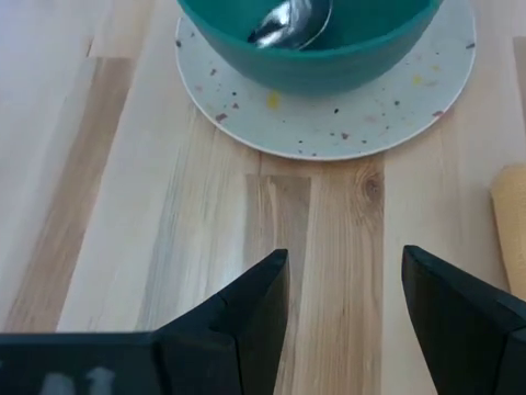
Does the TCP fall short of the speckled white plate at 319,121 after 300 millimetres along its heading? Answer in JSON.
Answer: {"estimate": false}
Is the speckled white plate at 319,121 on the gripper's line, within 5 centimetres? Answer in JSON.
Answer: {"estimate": true}
